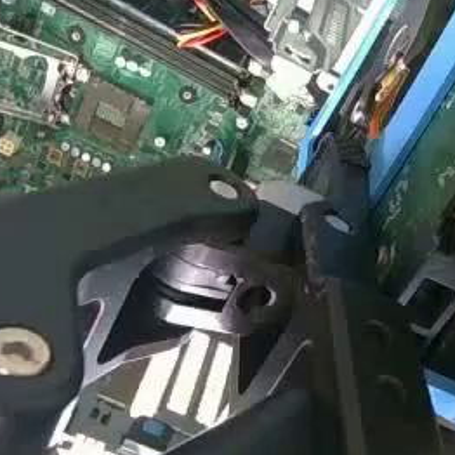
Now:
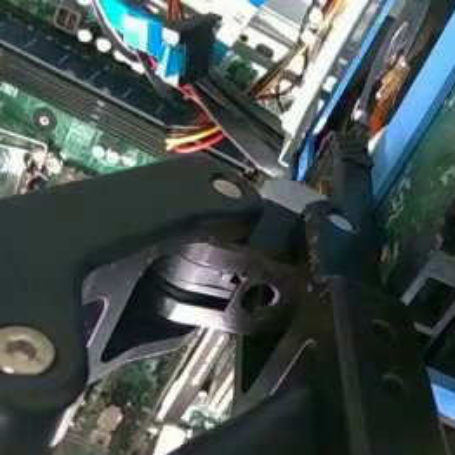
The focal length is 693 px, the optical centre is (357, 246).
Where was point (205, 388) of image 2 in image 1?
hidden
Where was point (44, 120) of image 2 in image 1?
[75, 36]
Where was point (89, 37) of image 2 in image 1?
out of view
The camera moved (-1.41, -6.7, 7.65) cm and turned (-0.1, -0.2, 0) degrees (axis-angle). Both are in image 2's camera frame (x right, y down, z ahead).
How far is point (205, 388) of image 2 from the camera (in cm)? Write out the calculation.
In image 1: hidden, so can't triangulate
Estimated depth ≈ 43.0 cm
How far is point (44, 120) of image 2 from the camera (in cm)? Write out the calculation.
In image 1: (75, 36)
Lens distortion: small
Without the rotation = (75, 36) rotated by (0.1, 0.2, 0) degrees = (78, 35)
Parallax in y = 35 - 120 = -85 px
Pixels from centre = 35 - 246 = -211 px
Depth = (focal length * move down - pixels from centre * move ahead) / parallax = (693 * (-6.7) - (-211) * 7.65) / (-85) = (-4643.1 - (-1614.15)) / (-85) = -3028.95 / (-85) = 35.6 cm
